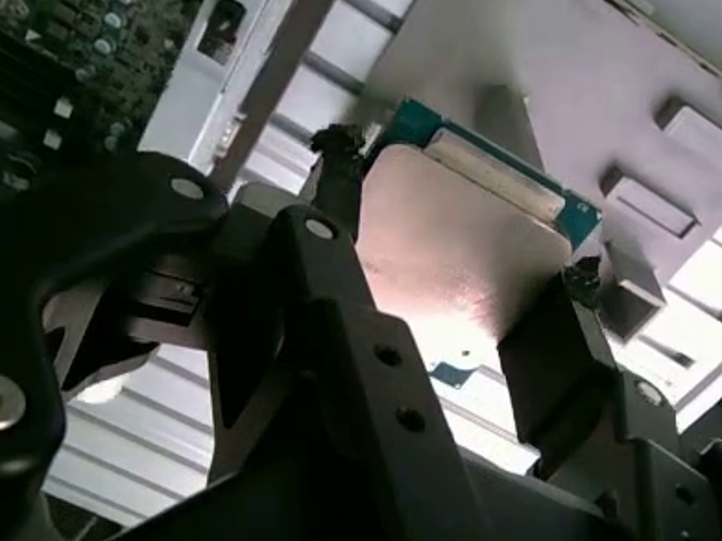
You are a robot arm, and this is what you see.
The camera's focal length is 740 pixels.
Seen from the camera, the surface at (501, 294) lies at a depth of 14.6 centimeters.
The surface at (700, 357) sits 47.7 centimeters from the camera.
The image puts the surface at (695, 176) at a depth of 40.5 centimeters.
